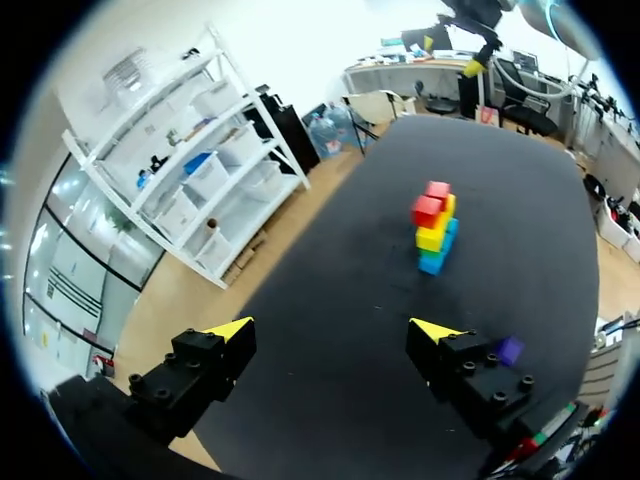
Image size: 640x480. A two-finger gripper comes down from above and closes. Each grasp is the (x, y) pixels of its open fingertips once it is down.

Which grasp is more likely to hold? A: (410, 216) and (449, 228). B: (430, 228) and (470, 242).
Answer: A

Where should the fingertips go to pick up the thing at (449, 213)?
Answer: [[410, 211], [457, 214]]

